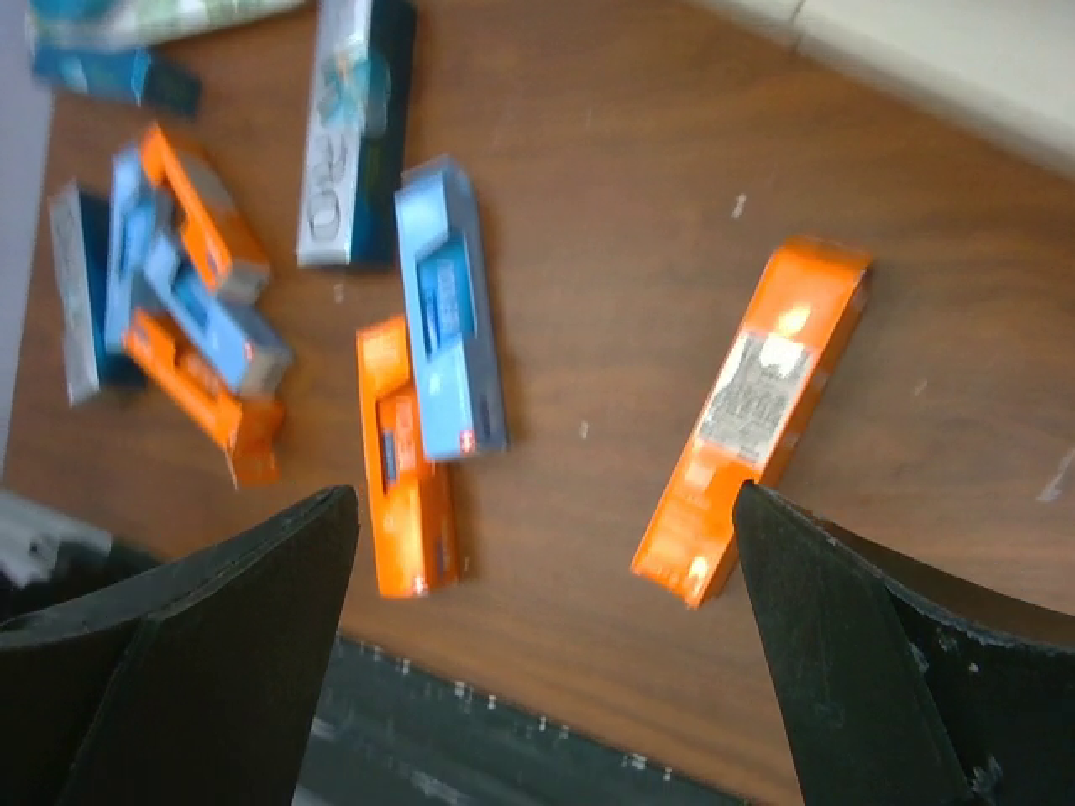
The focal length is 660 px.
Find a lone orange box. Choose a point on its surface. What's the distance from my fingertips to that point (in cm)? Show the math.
Where the fingertips would meet: at (544, 493), depth ≈ 14.9 cm
Lone orange box: at (755, 420), depth ≈ 28.6 cm
Ahead = object depth - fingertip depth = 28.6 - 14.9 = 13.7 cm
Right of the fingertips ≈ 9.0 cm
Down from the fingertips ≈ -1.5 cm
Straight-line distance = √(ahead² + right² + down²) = √(13.7² + 9.0² + (-1.5)²) = 16.5 cm
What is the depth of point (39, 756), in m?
0.060
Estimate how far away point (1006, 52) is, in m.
0.254
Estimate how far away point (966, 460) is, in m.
0.277
